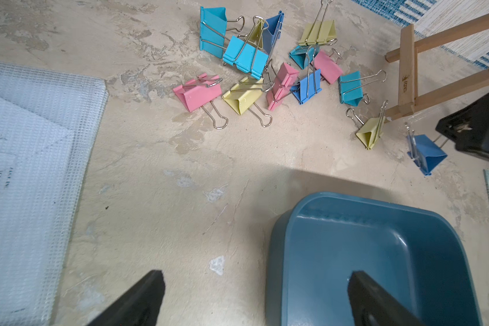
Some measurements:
Operator: how to center the jaws on the pink binder clip at (330, 70)? left or right, up or down, how much
(in metres)
Robot: right by 0.117, up by 0.078
Operator: The gripper should point straight at the blue binder clip at (214, 21). How far must it move in each in-plane direction? (in metres)
Robot: left by 0.053, up by 0.130
Operator: For this image, determine the depth of the pink binder clip at (330, 70). (in metres) Digits only.
Robot: 0.316
Operator: Need depth of the blue binder clip at (214, 21) from the camera. (in metres) Digits only.
Robot: 0.233
